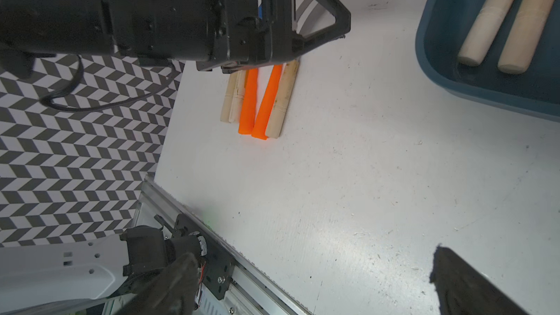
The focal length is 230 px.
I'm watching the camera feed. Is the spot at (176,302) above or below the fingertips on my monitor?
below
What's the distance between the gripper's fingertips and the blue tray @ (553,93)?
11.1 inches
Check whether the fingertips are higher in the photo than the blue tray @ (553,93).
no
